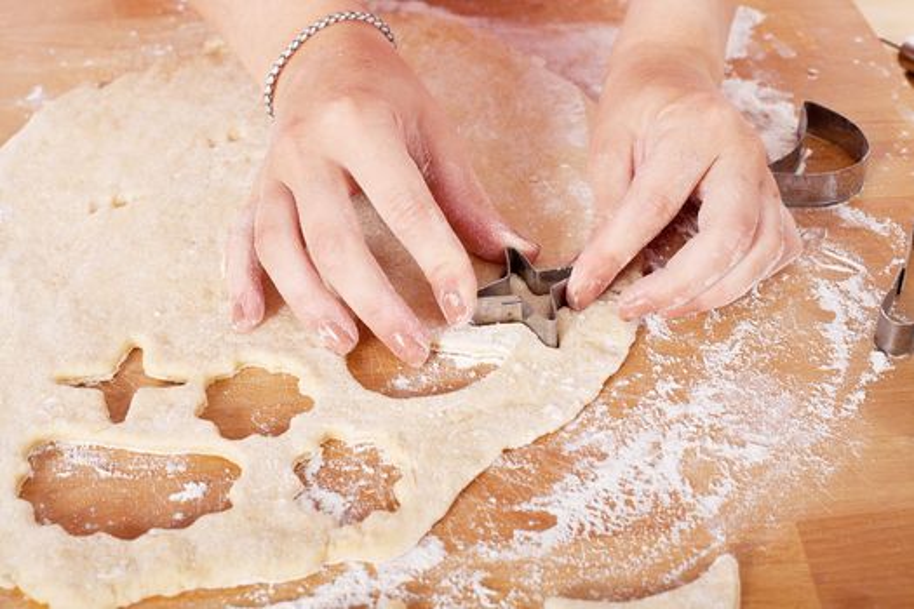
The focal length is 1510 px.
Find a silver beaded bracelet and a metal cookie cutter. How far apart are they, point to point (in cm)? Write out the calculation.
Silver beaded bracelet: pixel (310, 35), depth ≈ 61.8 cm
Metal cookie cutter: pixel (895, 321), depth ≈ 56.7 cm
Difference in the image plane ≈ 25.3 cm
Depth difference = 61.8 - 56.7 = 5.1 cm
Total distance = sqrt(difference in the image plane^2 + depth difference^2) = sqrt(25.3^2 + 5.1^2) = 25.8 cm
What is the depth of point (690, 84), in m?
0.61
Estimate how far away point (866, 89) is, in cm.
70.9
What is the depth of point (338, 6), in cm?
62.7
